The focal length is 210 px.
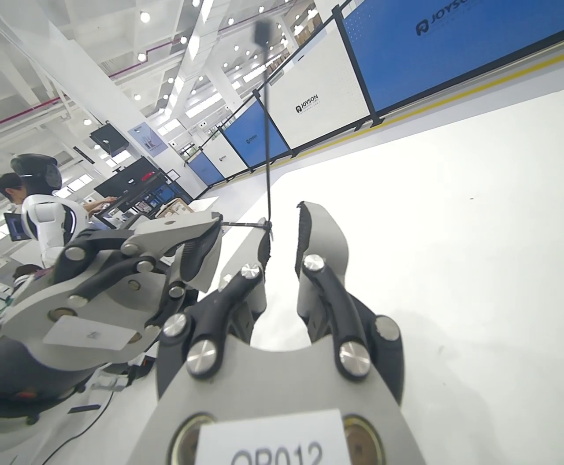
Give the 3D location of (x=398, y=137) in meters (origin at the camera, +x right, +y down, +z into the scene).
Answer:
(0.975, -0.718, 1.705)

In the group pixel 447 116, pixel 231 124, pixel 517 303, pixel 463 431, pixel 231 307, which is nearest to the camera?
pixel 231 307

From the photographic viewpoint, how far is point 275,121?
297.6cm

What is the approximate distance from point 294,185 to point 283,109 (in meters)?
2.59

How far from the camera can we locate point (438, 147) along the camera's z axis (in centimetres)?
34.1

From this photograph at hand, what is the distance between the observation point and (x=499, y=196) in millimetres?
219

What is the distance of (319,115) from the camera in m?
2.54

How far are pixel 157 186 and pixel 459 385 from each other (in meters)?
4.91

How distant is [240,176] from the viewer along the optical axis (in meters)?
4.37

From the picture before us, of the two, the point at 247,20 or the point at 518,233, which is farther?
the point at 247,20

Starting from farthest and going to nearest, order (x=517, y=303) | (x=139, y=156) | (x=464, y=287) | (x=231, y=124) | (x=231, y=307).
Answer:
(x=139, y=156), (x=231, y=124), (x=464, y=287), (x=517, y=303), (x=231, y=307)

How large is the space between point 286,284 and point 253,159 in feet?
12.57

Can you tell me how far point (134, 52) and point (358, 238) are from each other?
24.940 feet

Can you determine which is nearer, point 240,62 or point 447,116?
point 447,116

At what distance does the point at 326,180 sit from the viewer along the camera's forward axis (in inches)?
19.45

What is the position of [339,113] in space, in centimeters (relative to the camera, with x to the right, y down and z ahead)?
(65.3, -128.7, 238.8)

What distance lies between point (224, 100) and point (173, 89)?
1.55 meters

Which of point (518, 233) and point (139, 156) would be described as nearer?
point (518, 233)

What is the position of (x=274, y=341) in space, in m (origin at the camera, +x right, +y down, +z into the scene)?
(-0.013, 0.149, 0.241)

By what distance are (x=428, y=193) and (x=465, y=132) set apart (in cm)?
15.2

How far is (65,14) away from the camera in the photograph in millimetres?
3747

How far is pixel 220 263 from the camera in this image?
19.26 inches

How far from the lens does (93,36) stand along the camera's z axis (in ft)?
14.38
